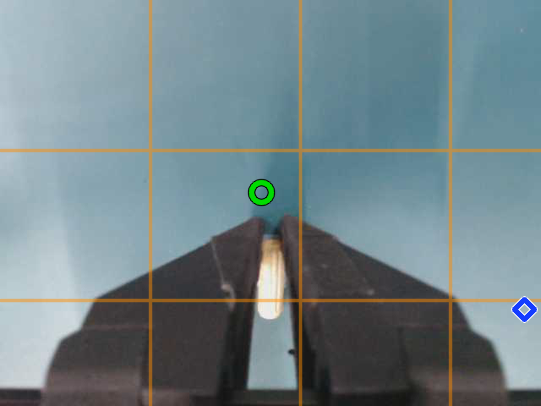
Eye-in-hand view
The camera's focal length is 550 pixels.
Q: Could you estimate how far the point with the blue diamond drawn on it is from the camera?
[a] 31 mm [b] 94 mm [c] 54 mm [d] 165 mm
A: [d]
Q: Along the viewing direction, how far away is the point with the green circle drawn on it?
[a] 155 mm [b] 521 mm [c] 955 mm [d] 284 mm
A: [a]
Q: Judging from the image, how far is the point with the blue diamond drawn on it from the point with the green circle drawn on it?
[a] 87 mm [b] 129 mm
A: [a]
